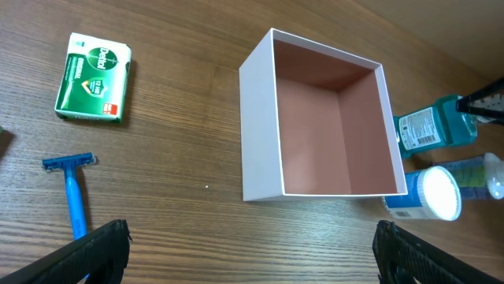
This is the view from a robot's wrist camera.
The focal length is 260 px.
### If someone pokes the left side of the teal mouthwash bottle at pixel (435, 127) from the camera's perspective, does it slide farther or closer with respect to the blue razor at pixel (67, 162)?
Farther.

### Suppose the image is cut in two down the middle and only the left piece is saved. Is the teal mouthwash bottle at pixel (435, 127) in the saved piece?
No.

